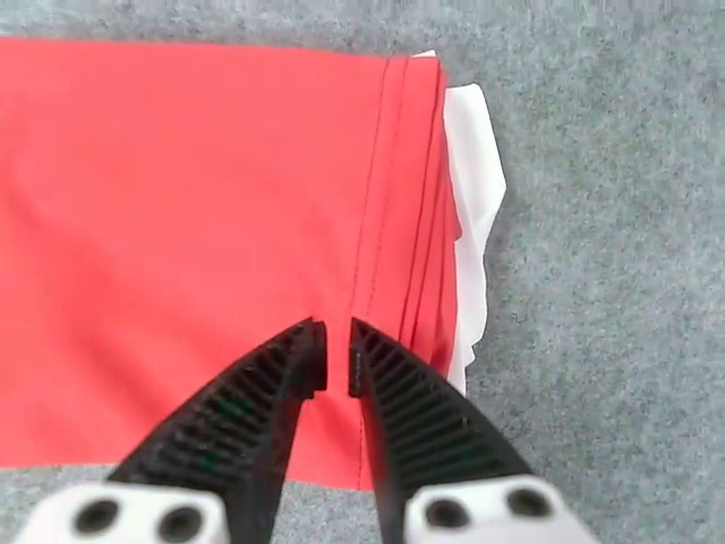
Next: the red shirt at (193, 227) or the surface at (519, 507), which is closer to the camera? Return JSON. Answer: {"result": "surface at (519, 507)"}
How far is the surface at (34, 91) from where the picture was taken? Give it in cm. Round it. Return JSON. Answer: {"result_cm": 18}
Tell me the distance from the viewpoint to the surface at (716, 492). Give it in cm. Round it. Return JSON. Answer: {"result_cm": 24}
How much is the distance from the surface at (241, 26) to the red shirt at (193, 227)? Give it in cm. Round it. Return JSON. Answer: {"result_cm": 9}
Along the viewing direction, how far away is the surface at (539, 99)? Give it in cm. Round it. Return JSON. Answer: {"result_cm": 21}
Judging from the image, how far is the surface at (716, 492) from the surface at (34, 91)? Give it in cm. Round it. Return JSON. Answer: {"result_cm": 33}
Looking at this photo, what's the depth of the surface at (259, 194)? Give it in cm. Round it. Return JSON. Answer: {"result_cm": 18}
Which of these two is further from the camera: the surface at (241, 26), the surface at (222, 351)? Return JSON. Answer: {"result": "surface at (241, 26)"}
